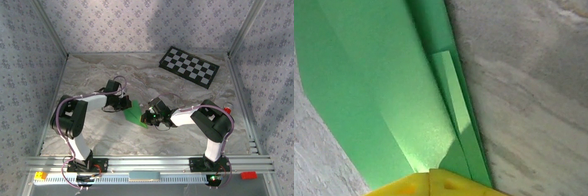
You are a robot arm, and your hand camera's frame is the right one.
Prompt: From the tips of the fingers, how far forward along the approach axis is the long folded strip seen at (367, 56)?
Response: Roughly 2.8cm.

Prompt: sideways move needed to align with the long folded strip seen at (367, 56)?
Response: 2.0cm to the left.

